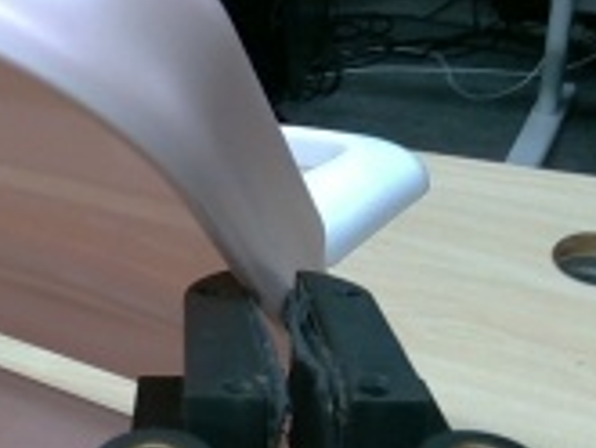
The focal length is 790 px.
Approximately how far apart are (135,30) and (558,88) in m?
1.737

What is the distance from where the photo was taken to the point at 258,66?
179.8 centimetres

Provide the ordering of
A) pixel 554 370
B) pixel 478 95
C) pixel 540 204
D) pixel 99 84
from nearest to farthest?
pixel 99 84, pixel 554 370, pixel 540 204, pixel 478 95

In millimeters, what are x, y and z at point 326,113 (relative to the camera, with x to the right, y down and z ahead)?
(61, -254, 1879)

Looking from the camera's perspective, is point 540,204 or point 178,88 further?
point 540,204

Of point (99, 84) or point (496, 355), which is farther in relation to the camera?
point (496, 355)

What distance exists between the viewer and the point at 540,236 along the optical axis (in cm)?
47.8

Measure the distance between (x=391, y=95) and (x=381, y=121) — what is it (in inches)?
4.71

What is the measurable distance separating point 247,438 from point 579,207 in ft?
1.502

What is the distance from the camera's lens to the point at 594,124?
176.0 centimetres

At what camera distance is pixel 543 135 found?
1678 millimetres

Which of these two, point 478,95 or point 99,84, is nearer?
point 99,84

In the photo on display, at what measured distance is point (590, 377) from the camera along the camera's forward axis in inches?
15.23

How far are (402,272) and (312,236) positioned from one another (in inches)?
13.78

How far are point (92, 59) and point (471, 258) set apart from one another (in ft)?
1.359

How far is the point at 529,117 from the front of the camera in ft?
5.723

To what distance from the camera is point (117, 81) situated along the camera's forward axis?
7.2 cm

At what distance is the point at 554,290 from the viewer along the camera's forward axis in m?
0.439

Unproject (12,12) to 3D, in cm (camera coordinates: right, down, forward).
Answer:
(-2.4, -1.8, 6.5)

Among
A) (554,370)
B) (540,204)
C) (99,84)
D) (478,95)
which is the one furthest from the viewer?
(478,95)

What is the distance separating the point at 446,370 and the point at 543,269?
0.097 meters

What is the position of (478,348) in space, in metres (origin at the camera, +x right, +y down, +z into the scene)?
(0.090, 0.064, 0.407)

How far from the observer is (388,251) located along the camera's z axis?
47.7 cm
